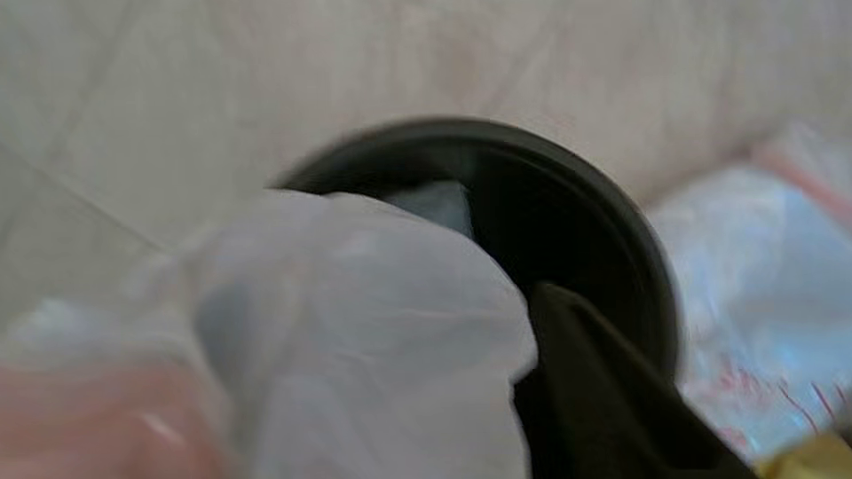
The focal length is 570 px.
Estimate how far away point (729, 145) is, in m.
0.520
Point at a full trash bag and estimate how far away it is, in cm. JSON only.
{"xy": [783, 284], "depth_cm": 42.9}
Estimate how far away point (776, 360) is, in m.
0.433
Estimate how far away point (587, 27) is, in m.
0.487
